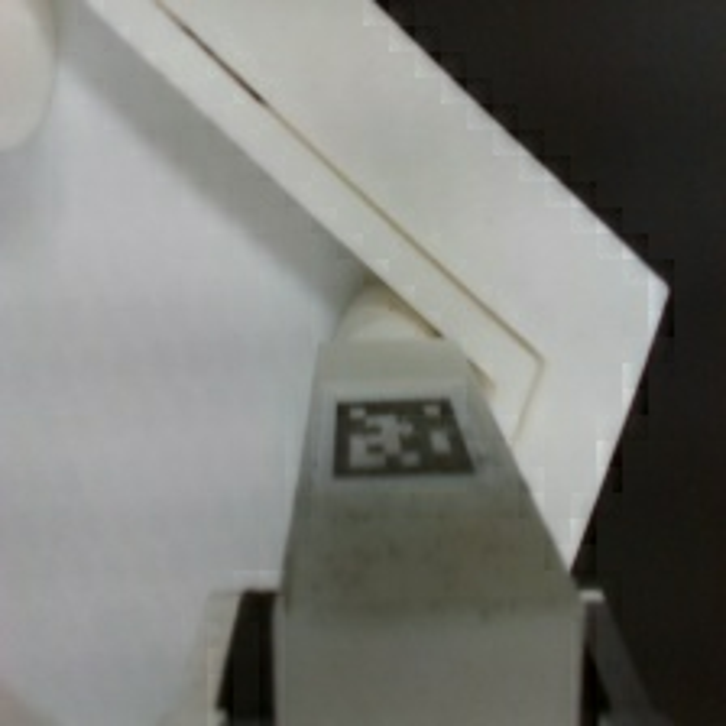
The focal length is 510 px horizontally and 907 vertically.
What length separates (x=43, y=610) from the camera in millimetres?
159

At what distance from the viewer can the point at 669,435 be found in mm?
149

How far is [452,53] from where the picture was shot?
0.441ft

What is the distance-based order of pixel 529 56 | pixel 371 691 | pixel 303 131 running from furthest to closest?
pixel 529 56
pixel 303 131
pixel 371 691

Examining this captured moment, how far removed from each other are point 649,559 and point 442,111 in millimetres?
104

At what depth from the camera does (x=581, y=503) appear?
0.123m

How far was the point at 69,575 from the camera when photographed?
157 millimetres

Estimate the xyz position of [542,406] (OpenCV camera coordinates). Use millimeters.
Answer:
(41, 7, 120)

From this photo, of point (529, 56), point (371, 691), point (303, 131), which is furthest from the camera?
point (529, 56)

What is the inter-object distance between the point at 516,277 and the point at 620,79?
0.161 feet

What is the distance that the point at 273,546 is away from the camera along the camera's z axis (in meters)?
0.155

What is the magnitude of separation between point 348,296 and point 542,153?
57 mm

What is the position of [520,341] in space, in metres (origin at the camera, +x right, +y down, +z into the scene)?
(0.035, -0.002, 0.118)

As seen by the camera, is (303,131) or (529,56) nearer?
(303,131)

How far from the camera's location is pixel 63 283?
14.4 centimetres

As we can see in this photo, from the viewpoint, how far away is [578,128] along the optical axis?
0.137m

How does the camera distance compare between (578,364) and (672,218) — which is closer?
(578,364)

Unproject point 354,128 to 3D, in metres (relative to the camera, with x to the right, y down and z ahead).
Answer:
(-0.003, -0.028, 0.111)

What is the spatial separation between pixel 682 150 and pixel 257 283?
0.117 metres

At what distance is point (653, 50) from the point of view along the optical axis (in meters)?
0.134

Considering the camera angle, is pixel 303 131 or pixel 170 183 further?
pixel 170 183

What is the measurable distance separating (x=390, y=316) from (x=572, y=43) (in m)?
0.063
